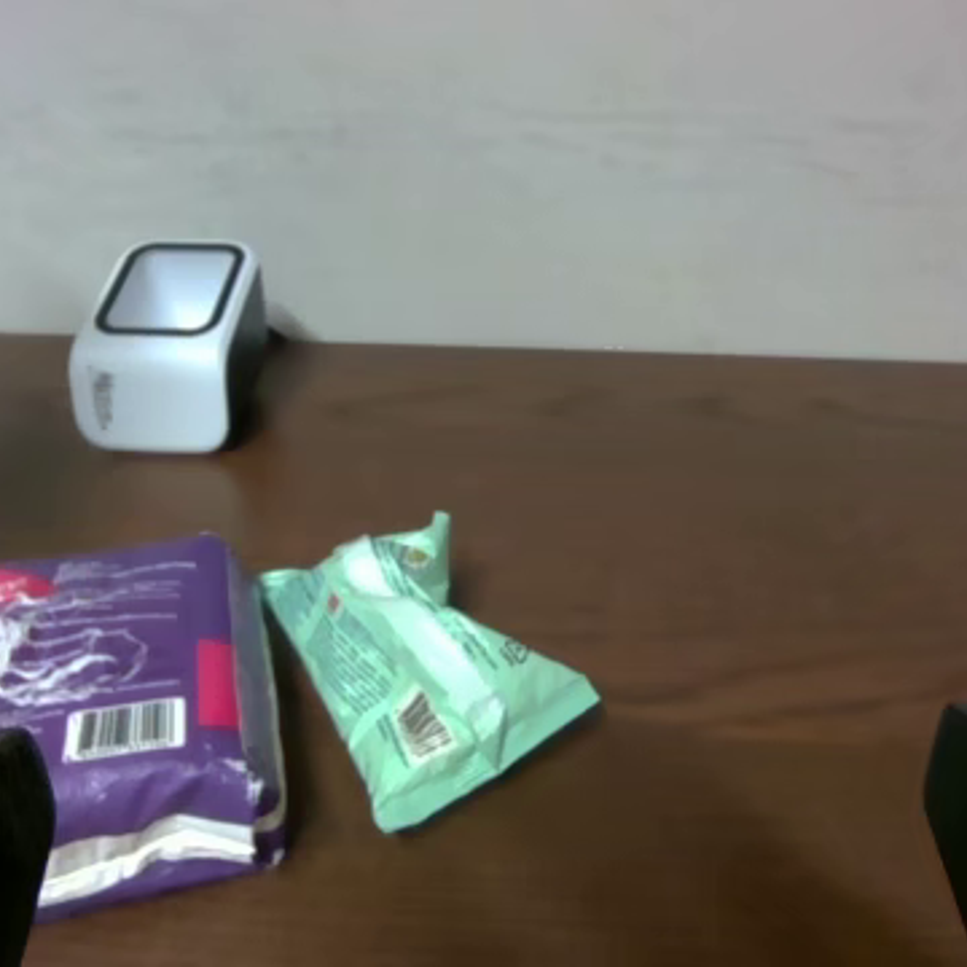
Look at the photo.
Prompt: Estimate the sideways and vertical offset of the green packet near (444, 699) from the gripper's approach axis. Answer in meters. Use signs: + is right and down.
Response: [-0.009, 0.113]

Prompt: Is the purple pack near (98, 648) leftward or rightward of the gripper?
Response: left

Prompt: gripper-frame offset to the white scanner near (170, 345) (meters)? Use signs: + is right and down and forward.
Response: [-0.162, 0.055, 0.376]

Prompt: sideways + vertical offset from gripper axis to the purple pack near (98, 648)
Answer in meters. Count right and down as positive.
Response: [-0.115, 0.087]

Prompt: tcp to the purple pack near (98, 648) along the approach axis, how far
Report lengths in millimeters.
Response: 149

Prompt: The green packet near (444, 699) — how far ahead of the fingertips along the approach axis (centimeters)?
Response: 15.8

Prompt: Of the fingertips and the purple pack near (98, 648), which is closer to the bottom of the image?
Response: the fingertips

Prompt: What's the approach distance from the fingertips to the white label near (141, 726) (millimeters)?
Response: 121

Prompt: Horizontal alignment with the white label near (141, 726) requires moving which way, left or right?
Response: left

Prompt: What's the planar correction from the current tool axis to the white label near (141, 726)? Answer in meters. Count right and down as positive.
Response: [-0.093, 0.093]

